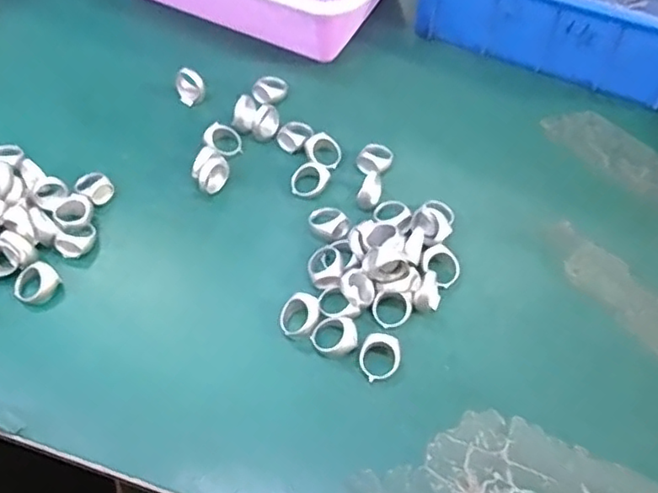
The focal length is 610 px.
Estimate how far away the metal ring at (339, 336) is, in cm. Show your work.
Endpoints: (309, 337), (358, 337)
Real span ~ 3.0 cm
Apparent span = 358 - 309 = 49 px
Distance from the camera = focal length * real span / apparent span = 610 * 3.0 / 49 = 37.3 cm
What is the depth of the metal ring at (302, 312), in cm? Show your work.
Endpoints: (299, 292), (299, 338)
Real span ~ 2.9 cm
Apparent span = 338 - 292 = 46 px
Distance from the camera = focal length * real span / apparent span = 610 * 2.9 / 46 = 38.5 cm
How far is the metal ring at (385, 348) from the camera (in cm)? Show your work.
Endpoints: (379, 332), (379, 382)
Real span ~ 3.0 cm
Apparent span = 382 - 332 = 50 px
Distance from the camera = focal length * real span / apparent span = 610 * 3.0 / 50 = 36.6 cm
